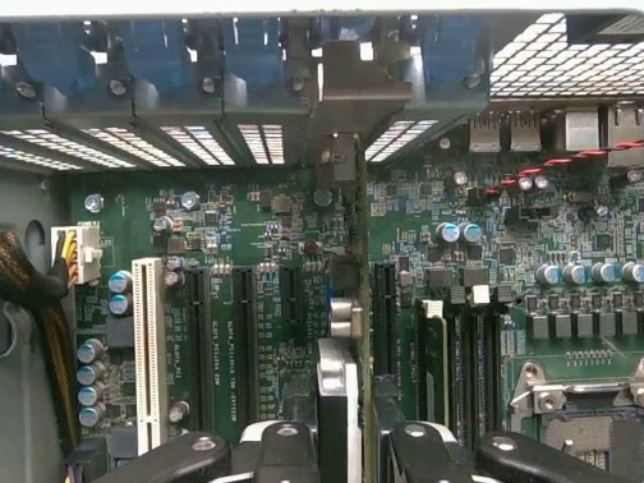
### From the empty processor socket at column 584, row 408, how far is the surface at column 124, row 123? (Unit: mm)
228 mm

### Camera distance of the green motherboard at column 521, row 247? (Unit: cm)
23.0 cm

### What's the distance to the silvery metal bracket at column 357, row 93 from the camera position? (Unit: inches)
4.5 in

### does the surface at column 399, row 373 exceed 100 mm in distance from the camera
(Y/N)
Y

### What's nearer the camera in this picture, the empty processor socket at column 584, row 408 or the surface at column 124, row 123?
The surface at column 124, row 123

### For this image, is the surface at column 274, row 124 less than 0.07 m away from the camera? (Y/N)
N

